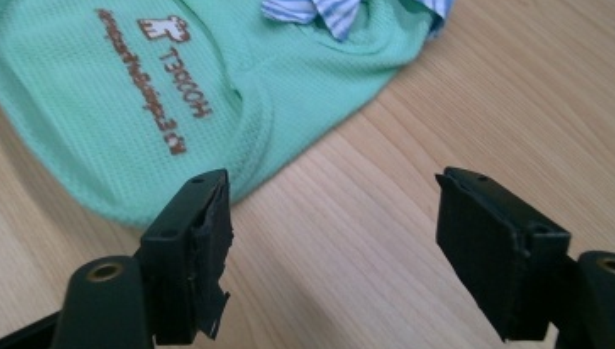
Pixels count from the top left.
Of the spot at pixel 63,100 and the spot at pixel 509,55, which has the smaller depth?
the spot at pixel 63,100

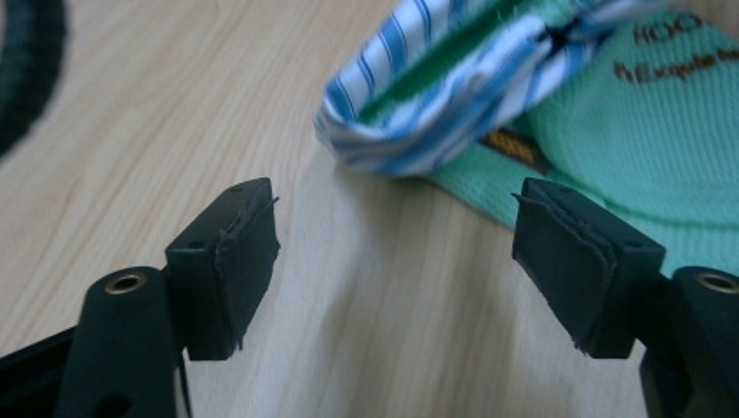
Of the spot at pixel 701,128 and the spot at pixel 82,361, which has the smaller depth?
the spot at pixel 82,361

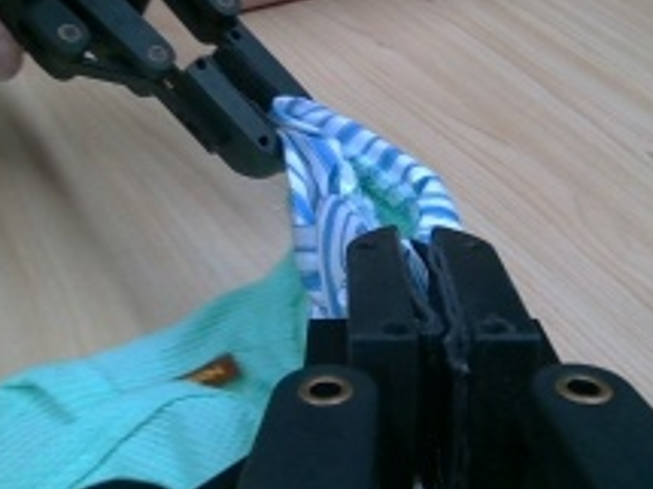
Of the spot at pixel 454,68 and the spot at pixel 636,344, which has the smaller depth?
the spot at pixel 636,344

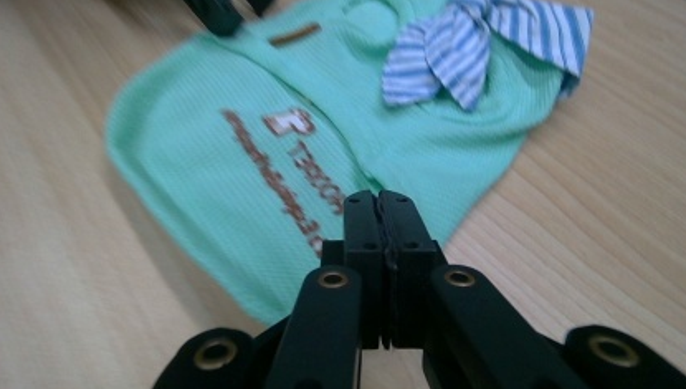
Of the spot at pixel 15,323 and the spot at pixel 189,62, which has the smaller depth?
the spot at pixel 15,323

